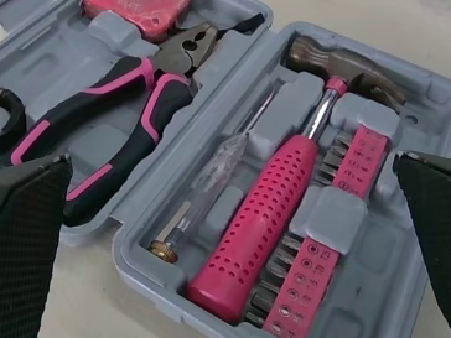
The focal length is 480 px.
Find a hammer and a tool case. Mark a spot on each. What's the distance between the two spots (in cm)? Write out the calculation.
Hammer: pixel (359, 72), depth ≈ 28.5 cm
Tool case: pixel (56, 51), depth ≈ 28.7 cm
Offset across the image ≈ 18.1 cm
Depth offset = 28.7 − 28.5 = 0.2 cm
Total distance = √(offset across the image² + depth offset²) = √(18.1² + 0.2²) = 18.1 cm
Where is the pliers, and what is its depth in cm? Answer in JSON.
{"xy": [164, 73], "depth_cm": 27.5}
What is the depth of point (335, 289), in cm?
20.8
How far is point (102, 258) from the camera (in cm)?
21.7
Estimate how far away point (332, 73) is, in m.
0.287
